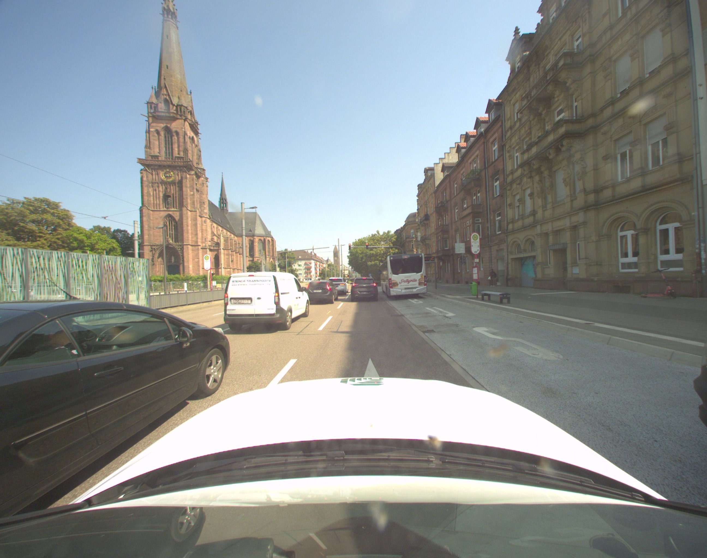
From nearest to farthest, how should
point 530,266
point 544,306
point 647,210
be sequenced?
point 544,306 → point 647,210 → point 530,266

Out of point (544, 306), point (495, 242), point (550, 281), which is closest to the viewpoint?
point (544, 306)

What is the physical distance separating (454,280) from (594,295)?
24570 mm

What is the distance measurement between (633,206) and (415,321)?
12.9m

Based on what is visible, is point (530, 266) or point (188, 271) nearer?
point (530, 266)

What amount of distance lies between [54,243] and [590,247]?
260 feet

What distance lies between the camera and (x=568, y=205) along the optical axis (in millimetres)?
16512

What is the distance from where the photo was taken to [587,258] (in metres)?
15.2

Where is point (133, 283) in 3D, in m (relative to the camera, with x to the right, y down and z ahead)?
(-10.73, 0.29, 12.62)

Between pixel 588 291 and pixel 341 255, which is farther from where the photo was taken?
pixel 341 255

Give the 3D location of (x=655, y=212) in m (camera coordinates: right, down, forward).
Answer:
(13.64, -2.96, 12.15)

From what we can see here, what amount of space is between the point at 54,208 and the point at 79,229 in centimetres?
872

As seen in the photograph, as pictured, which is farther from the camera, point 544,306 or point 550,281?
point 550,281

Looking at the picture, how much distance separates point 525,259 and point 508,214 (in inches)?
171

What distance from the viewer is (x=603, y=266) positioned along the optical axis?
14.6m

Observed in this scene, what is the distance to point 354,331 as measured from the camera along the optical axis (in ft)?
25.2

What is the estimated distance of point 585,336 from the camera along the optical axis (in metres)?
5.57

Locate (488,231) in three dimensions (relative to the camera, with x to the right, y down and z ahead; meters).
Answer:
(13.34, -4.65, 27.09)

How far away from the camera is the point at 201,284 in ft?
191

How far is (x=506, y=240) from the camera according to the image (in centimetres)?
2400

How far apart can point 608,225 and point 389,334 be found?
15.1 m

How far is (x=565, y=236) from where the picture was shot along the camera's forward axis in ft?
56.9

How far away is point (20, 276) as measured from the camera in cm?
852
